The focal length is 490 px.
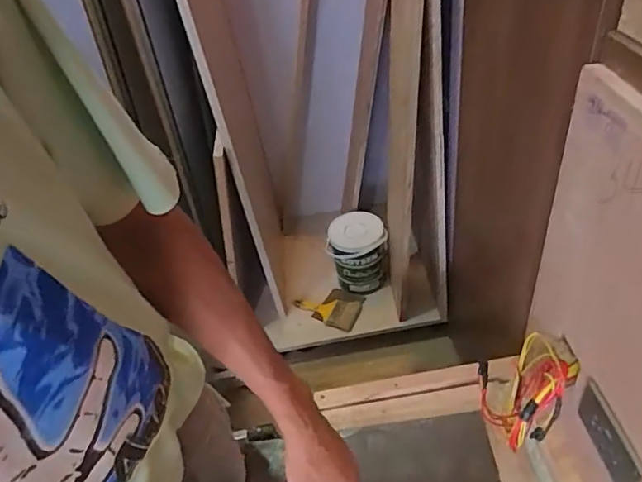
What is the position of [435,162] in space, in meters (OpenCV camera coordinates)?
(0.305, -0.208, 1.295)

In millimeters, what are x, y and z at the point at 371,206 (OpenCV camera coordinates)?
(216, -144, 2064)

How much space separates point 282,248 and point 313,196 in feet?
0.799

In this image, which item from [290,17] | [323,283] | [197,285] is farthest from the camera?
[323,283]

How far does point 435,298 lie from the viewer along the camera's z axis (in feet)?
5.021

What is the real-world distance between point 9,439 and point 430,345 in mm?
1448

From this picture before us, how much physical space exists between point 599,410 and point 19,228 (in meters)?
0.647

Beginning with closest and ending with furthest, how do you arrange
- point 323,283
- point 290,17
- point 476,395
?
point 476,395 < point 290,17 < point 323,283

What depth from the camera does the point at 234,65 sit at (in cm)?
163.2

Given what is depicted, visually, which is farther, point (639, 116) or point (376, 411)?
point (376, 411)

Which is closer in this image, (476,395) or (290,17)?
(476,395)

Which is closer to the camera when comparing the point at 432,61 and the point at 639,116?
the point at 639,116

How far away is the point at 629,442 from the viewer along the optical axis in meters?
0.538

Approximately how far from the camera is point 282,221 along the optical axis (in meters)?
2.019

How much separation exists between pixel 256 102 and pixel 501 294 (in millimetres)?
1017

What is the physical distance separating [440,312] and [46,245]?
1.393 metres

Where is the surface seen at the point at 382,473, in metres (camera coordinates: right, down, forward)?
(0.099, 0.368, 0.767)

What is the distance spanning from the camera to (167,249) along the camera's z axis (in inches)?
16.09

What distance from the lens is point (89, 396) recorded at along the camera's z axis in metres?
0.294

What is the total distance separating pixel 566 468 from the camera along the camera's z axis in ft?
2.336

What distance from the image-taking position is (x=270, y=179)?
191.5 centimetres

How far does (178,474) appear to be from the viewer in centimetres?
52.4

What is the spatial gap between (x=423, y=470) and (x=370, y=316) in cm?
87.7
